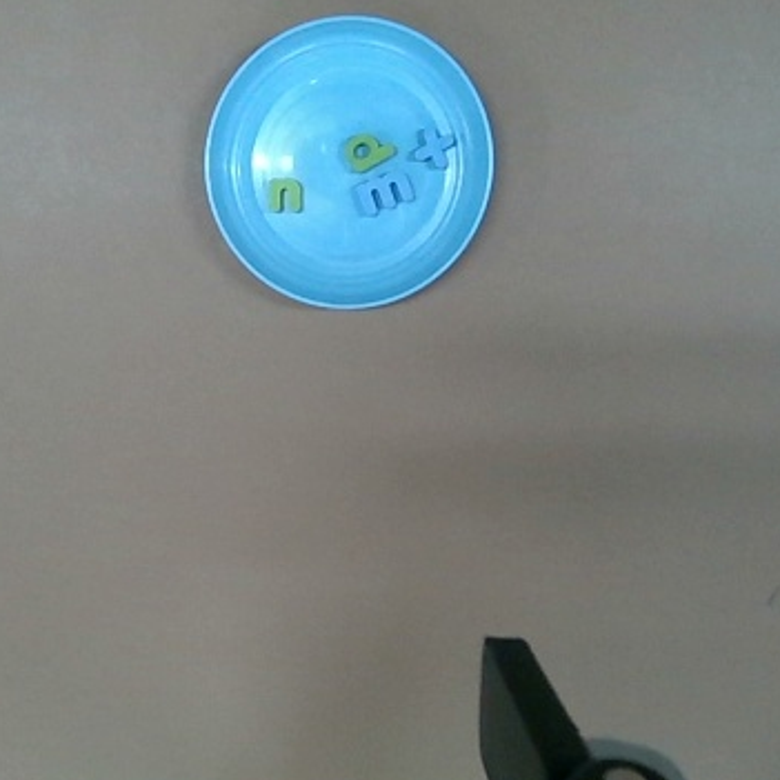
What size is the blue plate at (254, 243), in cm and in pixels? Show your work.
True size ≈ 19.9 cm
Opposite edges: (350, 16), (350, 310)
Size in pixels = 310 − 16 = 294 px
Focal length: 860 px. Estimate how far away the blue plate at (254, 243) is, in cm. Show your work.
Depth = focal length × true size / size in pixels = 860 × 19.9 / 294 = 58.2 cm
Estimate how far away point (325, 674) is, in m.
0.677
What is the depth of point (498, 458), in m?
0.646
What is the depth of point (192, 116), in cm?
61.4
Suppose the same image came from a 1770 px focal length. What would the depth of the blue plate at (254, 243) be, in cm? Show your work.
Depth = focal length × true size / size in pixels = 1770 × 19.9 / 294 = 119.8 cm
